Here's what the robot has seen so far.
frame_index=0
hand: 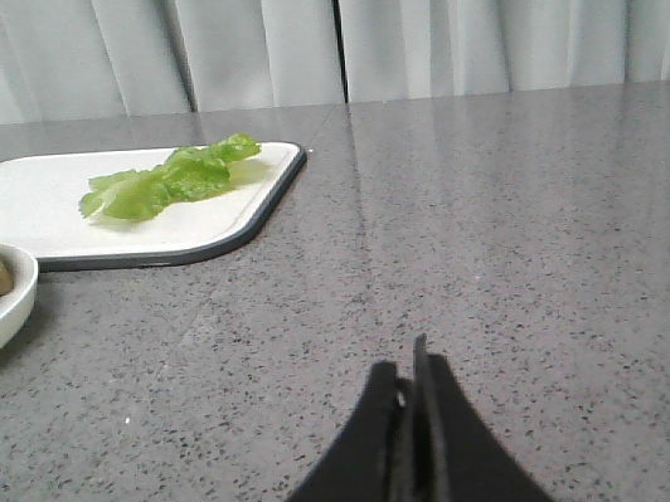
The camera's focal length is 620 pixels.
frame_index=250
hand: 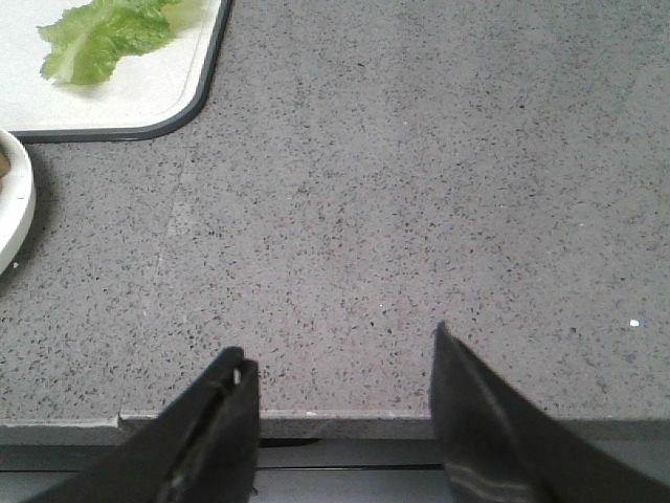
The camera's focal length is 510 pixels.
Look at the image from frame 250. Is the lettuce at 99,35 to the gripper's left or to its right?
Easy: left.

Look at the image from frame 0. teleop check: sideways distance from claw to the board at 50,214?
Maybe 266 millimetres left.

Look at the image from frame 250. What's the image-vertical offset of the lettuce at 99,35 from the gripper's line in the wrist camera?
Just 77 millimetres up.

